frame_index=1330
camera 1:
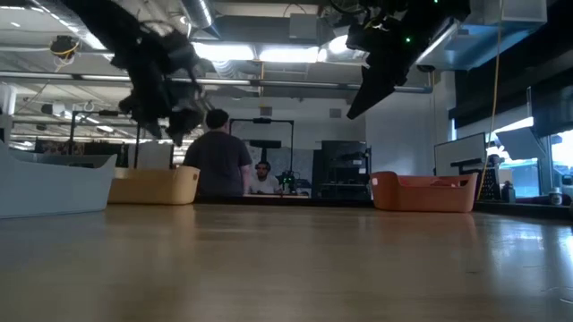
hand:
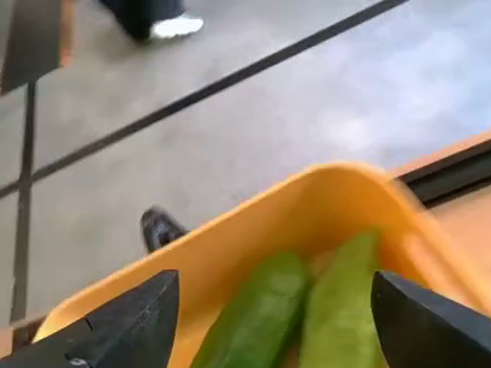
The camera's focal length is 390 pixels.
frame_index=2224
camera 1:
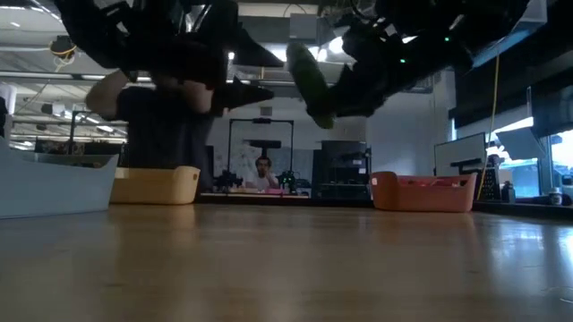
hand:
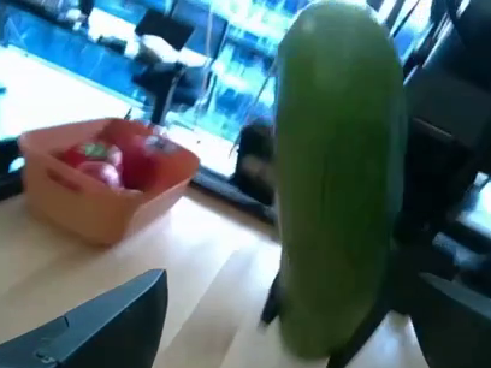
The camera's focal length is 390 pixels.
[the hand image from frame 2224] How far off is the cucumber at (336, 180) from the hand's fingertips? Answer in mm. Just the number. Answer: 35
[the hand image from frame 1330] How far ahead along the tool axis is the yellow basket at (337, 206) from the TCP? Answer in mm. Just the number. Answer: 97
